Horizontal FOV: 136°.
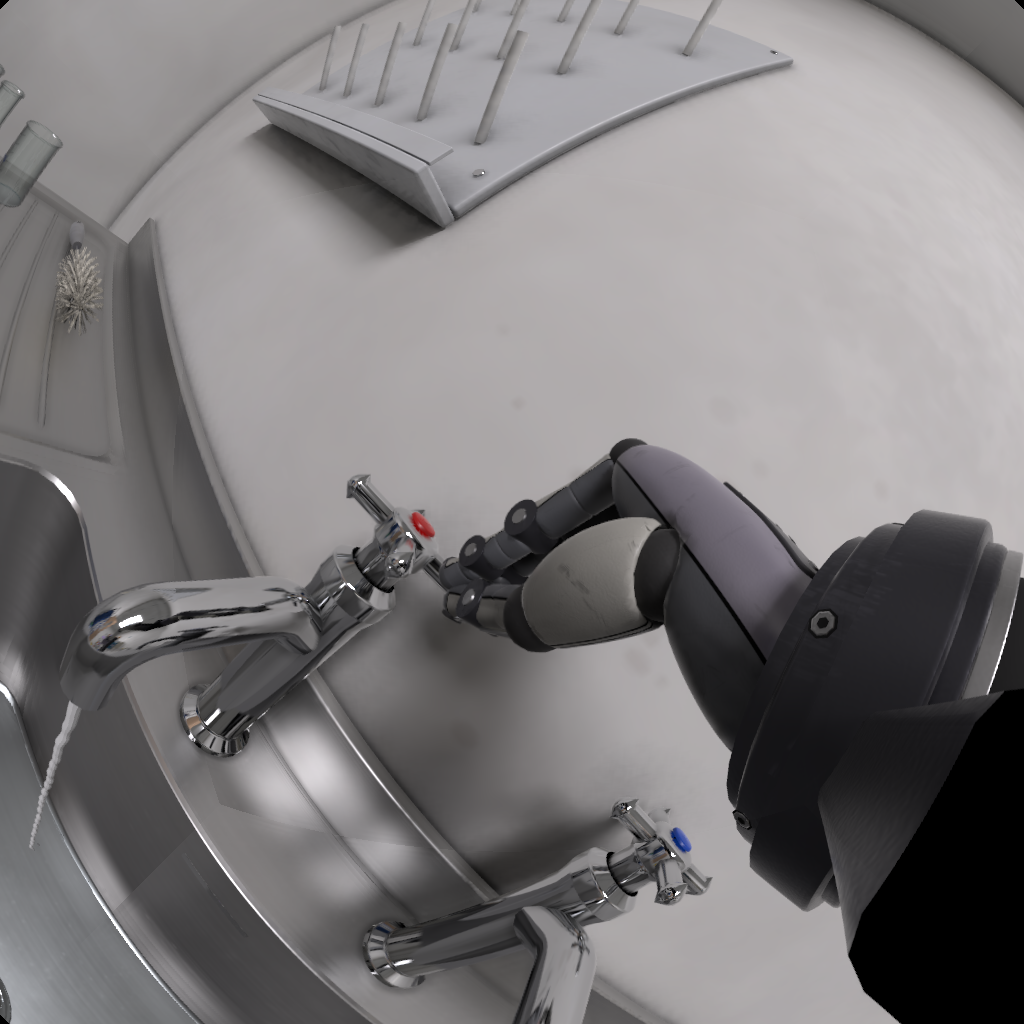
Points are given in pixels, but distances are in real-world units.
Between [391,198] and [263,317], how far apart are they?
0.148m

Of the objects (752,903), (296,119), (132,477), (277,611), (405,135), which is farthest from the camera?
(296,119)

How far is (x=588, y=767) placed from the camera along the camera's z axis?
7.79 inches

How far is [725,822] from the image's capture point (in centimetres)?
17.5

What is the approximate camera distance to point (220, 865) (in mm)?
129

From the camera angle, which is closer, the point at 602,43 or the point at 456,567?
the point at 456,567

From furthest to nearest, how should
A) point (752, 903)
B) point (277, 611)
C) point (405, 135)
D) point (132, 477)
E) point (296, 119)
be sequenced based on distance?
point (296, 119), point (132, 477), point (405, 135), point (752, 903), point (277, 611)

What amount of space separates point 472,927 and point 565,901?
0.176 ft

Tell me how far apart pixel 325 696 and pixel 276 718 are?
0.045 m

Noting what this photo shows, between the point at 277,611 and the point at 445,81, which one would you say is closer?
the point at 277,611

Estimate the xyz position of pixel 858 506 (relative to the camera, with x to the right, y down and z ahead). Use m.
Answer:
(0.191, -0.003, 0.185)

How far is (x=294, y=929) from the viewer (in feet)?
0.414

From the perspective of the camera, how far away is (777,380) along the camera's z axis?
205 millimetres

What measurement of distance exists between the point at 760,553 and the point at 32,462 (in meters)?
0.374

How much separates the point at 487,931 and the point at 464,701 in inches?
4.96

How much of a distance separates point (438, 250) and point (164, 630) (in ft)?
0.933

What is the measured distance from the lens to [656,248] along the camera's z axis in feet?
0.759

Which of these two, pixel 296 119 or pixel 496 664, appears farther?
pixel 296 119

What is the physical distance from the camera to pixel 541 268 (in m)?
0.246

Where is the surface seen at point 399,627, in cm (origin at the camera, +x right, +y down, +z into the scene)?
(-6.3, 6.5, 23.1)

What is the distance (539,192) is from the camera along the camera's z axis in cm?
25.7

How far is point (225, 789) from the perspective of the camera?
167 millimetres

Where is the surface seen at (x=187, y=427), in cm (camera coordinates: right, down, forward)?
(-26.6, -6.9, 28.1)
